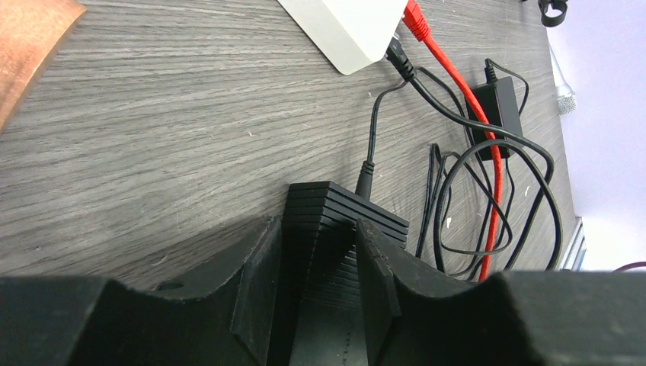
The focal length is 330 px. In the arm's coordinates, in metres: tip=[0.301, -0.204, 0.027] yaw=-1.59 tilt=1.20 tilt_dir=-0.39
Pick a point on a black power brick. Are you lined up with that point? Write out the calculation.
Black power brick: pixel (494, 93)
Spot straight below the gripper: (317, 224)
Error right in the picture ≈ 0.204 m
Error up in the picture ≈ 0.127 m
Picture right, in the arm's axes = (cos(yaw), sin(yaw)) = (cos(-1.59), sin(-1.59)) = (-0.019, -1.000)
Picture up, in the arm's axes = (-sin(yaw), cos(yaw)) = (1.000, -0.019)
Move = error right * picture right + error up * picture up = 0.204 * (-0.019, -1.000) + 0.127 * (1.000, -0.019) = (0.123, -0.206) m
New position = tip + move = (0.301, -0.204) + (0.123, -0.206) = (0.424, -0.410) m
Distance to move = sqrt(0.123^2 + (-0.206)^2) = 0.240 m
Lined up (within 0.02 m)? 0.240 >= 0.02, so no
